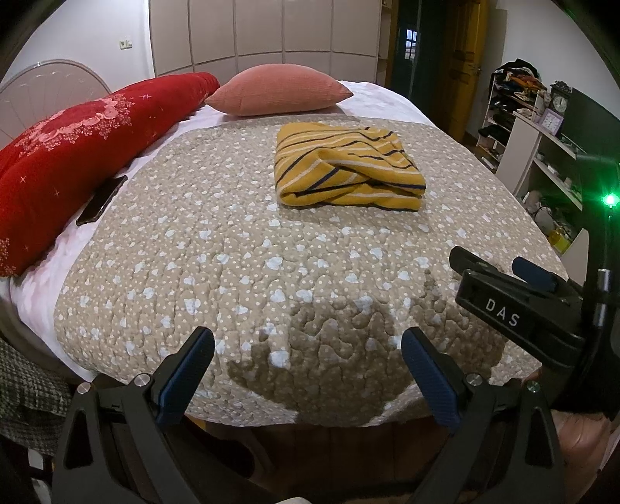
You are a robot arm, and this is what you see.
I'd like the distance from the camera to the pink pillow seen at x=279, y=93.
0.537 m
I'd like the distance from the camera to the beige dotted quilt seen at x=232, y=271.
0.236 m
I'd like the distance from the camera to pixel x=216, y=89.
1.008 m
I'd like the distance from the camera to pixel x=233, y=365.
0.188 m
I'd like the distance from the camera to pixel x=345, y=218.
0.286 m
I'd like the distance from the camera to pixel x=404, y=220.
0.294 m
